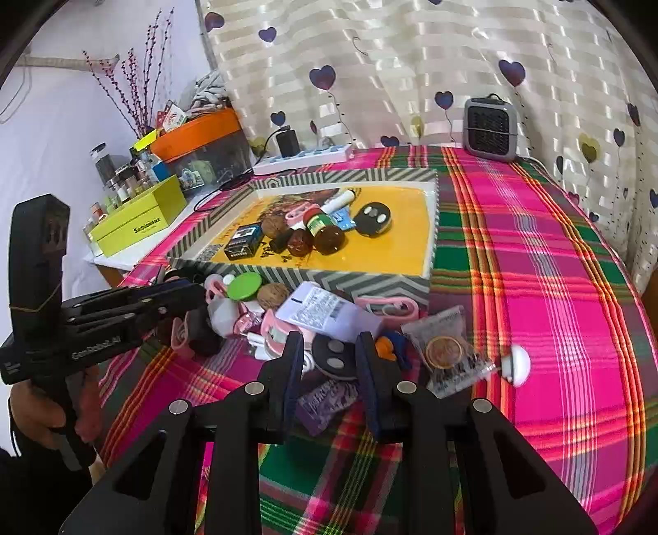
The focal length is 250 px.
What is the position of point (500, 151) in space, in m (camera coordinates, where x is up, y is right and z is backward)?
(0.247, 0.344, -0.372)

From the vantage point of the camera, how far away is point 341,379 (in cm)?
13.8

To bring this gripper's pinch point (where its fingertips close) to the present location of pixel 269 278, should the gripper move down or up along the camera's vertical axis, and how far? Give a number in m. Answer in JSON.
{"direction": "up", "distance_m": 0.034}

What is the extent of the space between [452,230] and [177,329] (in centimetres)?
29.8

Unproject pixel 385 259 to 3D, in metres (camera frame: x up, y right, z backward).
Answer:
(0.015, 0.055, -0.233)

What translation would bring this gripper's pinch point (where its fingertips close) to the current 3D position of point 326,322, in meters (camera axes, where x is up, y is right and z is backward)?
(0.007, -0.002, -0.027)

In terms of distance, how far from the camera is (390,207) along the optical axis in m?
0.305

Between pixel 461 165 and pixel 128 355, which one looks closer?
pixel 128 355

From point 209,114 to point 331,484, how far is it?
72.4cm

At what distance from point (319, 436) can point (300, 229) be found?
0.202m

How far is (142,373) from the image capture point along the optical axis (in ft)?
0.623

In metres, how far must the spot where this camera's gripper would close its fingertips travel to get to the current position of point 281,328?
0.047

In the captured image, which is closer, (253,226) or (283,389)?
(283,389)

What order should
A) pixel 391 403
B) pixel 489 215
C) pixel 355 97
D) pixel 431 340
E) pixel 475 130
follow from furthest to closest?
pixel 355 97 > pixel 475 130 > pixel 489 215 > pixel 431 340 > pixel 391 403

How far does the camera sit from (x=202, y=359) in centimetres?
19.2

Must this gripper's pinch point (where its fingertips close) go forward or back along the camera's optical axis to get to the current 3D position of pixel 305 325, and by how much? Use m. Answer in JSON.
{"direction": "forward", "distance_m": 0.031}

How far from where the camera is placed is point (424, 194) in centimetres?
31.9

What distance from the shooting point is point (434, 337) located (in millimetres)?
149

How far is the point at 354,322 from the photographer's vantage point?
0.498ft

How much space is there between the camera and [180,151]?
53.7 centimetres

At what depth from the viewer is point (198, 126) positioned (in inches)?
19.43

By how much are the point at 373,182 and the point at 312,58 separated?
0.390 metres

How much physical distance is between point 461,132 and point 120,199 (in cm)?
108.9

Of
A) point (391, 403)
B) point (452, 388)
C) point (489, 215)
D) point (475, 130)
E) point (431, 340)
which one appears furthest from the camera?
point (475, 130)

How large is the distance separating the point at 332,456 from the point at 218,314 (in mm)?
139

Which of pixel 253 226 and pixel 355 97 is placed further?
pixel 355 97

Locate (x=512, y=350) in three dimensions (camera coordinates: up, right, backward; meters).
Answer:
(-0.044, 0.108, -0.115)
